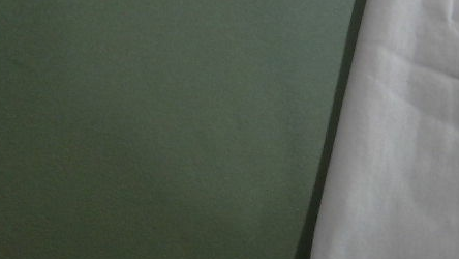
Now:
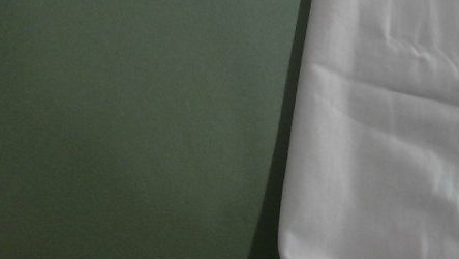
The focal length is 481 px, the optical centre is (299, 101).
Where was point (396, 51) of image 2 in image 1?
[458, 35]
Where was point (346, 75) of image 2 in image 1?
[405, 57]
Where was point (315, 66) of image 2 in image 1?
[372, 46]
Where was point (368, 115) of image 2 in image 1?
[425, 101]
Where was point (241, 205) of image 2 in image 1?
[288, 186]
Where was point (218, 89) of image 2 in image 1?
[270, 62]
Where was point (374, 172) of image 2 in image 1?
[429, 162]
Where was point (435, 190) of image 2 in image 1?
out of view
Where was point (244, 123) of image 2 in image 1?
[295, 100]
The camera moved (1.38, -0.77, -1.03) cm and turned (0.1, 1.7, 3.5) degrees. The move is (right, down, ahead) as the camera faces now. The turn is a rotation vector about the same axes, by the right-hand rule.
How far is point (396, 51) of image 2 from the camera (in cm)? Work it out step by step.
In image 1: (458, 35)
Lens distortion: small
With the camera's turn undone = (458, 35) rotated by (-0.1, -1.7, -3.5) degrees = (438, 27)
Shift in x = 438 - 396 = 42 px
Pixels from centre = 438 - 299 = 139 px
Depth = (focal length * move right - pixels from centre * move ahead) / shift = (481 * 1.38 - 139 * (-1.03)) / 42 = (663.78 - (-143.17)) / 42 = 806.95 / 42 = 19.2 cm
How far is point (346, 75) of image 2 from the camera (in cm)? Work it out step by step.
In image 1: (405, 57)
Lens distortion: small
With the camera's turn undone = (405, 57) rotated by (-0.1, -1.7, -3.5) degrees = (387, 52)
Shift in x = 387 - 346 = 41 px
Pixels from centre = 387 - 299 = 88 px
Depth = (focal length * move right - pixels from centre * move ahead) / shift = (481 * 1.38 - 88 * (-1.03)) / 41 = (663.78 - (-90.64)) / 41 = 754.42 / 41 = 18.4 cm
